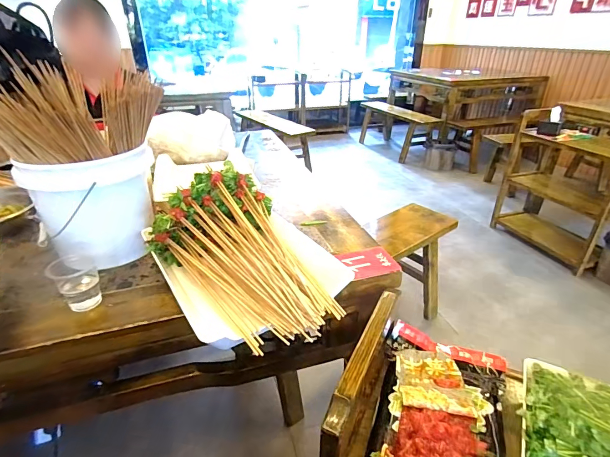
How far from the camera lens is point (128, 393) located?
603 mm

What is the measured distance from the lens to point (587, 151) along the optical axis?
155.5 centimetres

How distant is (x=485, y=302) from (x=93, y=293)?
4.916ft

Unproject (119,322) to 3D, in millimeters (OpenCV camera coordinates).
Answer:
(-276, 141, 529)

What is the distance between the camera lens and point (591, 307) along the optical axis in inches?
55.21

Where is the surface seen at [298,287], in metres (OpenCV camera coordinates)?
(-0.010, 0.085, 0.513)

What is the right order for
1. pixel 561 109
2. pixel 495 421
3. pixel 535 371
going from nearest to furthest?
1. pixel 495 421
2. pixel 535 371
3. pixel 561 109

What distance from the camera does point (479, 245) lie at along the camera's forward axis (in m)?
1.873

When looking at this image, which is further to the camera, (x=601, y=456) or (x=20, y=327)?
(x=20, y=327)

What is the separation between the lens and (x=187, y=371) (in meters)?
0.624

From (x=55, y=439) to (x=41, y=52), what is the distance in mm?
1180

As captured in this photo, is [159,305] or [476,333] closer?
[159,305]

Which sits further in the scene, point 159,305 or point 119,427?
point 119,427

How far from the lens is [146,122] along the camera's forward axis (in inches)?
22.88

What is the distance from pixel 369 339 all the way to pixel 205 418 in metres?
0.945

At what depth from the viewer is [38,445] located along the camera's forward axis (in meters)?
1.112

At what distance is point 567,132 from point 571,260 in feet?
2.031

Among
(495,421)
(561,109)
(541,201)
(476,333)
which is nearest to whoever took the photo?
(495,421)

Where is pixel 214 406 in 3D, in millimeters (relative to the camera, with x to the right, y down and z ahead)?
(-307, 605, 1206)

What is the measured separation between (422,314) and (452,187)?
1.379 m

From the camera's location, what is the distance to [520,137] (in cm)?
182.7

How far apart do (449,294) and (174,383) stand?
133.0cm

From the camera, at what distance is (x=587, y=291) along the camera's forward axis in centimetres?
147.4
